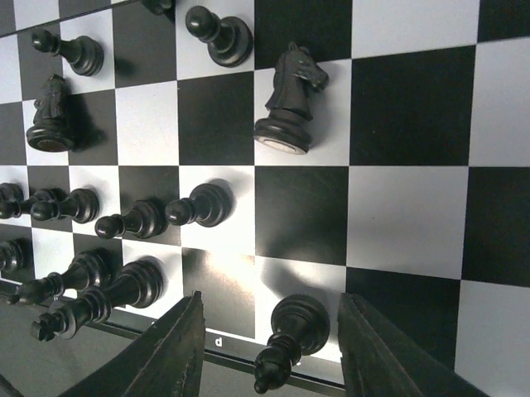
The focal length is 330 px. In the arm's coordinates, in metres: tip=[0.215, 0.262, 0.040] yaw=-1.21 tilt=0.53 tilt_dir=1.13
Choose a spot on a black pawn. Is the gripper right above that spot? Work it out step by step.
Black pawn: pixel (228, 37)
Where the gripper would land: (285, 296)
Gap right in the picture ≈ -0.016 m
Gap up in the picture ≈ 0.083 m
Picture right, in the arm's axes = (cos(yaw), sin(yaw)) = (cos(-1.21), sin(-1.21)) = (0.353, -0.936)
Picture up, in the arm's axes = (-sin(yaw), cos(yaw)) = (0.936, 0.353)
Move = gap right × picture right + gap up × picture up = -0.016 × (0.353, -0.936) + 0.083 × (0.936, 0.353) = (0.072, 0.044) m
New position = tip + move = (0.215, 0.262) + (0.072, 0.044) = (0.287, 0.306) m
Length of the move = √(0.072² + 0.044²) = 0.084 m
Lined up (within 0.02 m)? 0.084 ≥ 0.02, so no
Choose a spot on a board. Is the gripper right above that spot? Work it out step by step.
Board: pixel (402, 211)
Where the gripper would land: (285, 296)
Gap right in the picture ≈ 0.035 m
Gap up in the picture ≈ 0.030 m
Picture right, in the arm's axes = (cos(yaw), sin(yaw)) = (cos(-1.21), sin(-1.21)) = (0.353, -0.936)
Picture up, in the arm's axes = (-sin(yaw), cos(yaw)) = (0.936, 0.353)
Move = gap right × picture right + gap up × picture up = 0.035 × (0.353, -0.936) + 0.030 × (0.936, 0.353) = (0.040, -0.022) m
New position = tip + move = (0.215, 0.262) + (0.040, -0.022) = (0.255, 0.240) m
Length of the move = √(0.040² + (-0.022)²) = 0.046 m
Lined up (within 0.02 m)? 0.046 ≥ 0.02, so no
